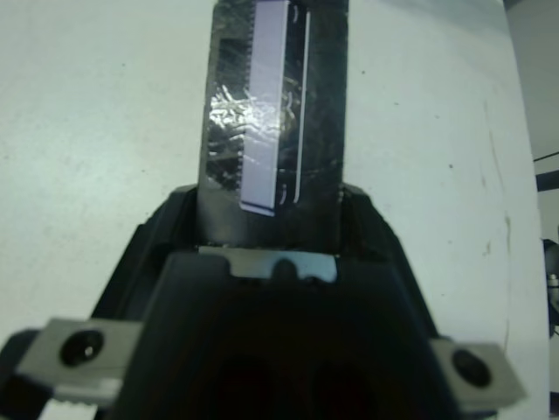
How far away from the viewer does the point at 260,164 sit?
0.097m

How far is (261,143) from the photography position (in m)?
0.098

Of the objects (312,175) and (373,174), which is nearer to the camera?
(312,175)

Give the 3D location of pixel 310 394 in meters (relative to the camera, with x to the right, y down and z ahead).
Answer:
(0.007, 0.028, 0.039)

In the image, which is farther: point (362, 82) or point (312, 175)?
point (362, 82)

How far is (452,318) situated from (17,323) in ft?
0.731

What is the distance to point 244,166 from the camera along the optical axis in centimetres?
9.7

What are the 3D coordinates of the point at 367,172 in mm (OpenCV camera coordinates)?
(67, -25, 167)

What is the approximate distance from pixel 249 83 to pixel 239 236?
60 mm

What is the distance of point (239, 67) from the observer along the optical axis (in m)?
0.102

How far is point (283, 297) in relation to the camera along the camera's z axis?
5.1cm

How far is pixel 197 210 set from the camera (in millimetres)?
97

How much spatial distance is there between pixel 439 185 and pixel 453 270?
5.8 cm

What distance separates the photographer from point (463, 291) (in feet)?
0.542

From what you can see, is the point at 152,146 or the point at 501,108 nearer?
the point at 152,146

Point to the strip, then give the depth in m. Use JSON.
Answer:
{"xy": [266, 106], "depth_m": 0.100}

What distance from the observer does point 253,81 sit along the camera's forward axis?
101 mm

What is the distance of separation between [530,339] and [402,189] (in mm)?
141
